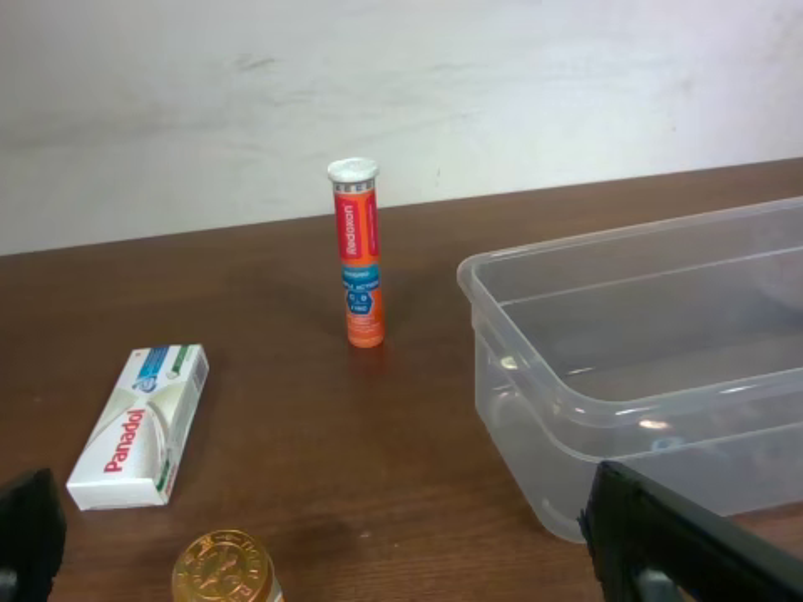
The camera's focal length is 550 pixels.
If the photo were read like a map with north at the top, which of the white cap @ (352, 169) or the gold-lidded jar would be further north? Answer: the white cap
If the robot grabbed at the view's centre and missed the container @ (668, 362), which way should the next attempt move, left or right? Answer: right
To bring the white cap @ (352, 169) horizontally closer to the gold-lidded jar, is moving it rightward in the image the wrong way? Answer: yes
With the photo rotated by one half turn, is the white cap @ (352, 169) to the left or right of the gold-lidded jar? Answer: left
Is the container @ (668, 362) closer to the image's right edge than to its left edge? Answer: yes
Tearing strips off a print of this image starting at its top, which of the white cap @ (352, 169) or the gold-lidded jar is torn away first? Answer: the white cap
